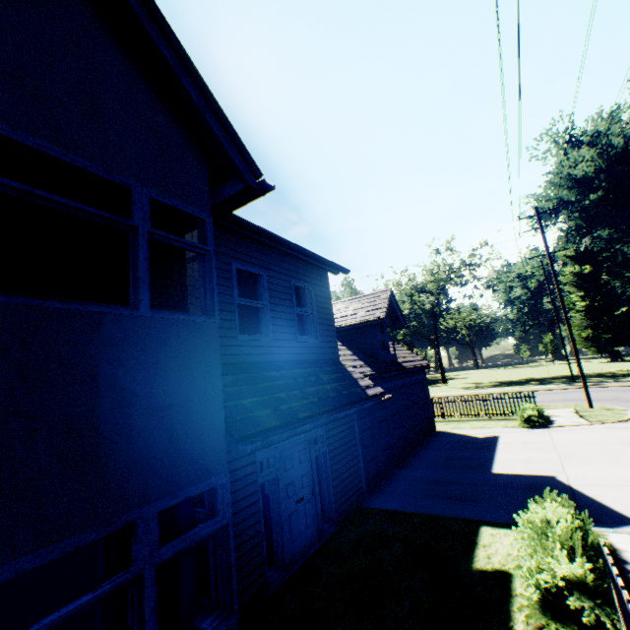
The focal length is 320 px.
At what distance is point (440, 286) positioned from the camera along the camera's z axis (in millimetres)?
47156

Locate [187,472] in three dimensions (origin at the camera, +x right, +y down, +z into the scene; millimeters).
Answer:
(-1420, 1760, 3510)

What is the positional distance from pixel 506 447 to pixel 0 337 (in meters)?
14.8

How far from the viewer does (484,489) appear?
8633mm

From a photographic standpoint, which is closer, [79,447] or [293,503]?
[79,447]

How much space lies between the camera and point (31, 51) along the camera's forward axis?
305 centimetres

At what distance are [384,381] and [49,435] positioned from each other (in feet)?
35.5

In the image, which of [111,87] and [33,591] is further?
[33,591]

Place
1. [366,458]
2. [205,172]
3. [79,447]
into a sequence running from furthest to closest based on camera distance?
[366,458] > [205,172] > [79,447]

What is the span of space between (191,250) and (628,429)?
17.1m

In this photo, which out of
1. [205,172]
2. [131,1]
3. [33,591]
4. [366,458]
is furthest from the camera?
[366,458]

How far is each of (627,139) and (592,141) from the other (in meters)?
9.88

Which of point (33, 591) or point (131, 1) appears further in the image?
point (33, 591)

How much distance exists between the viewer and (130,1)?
3.52 metres

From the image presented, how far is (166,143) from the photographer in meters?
4.21

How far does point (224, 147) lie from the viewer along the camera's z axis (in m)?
4.40

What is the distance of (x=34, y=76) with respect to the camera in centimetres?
303

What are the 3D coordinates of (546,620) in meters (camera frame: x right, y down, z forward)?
(2.94, 3.88, 3.99)

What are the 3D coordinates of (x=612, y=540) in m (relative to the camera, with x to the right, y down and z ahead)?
(5.32, 4.03, 5.62)

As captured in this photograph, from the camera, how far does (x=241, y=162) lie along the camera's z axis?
15.2 feet

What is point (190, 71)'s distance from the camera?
403 centimetres

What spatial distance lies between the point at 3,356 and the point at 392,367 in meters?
11.8

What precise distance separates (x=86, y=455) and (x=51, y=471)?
9.8 inches
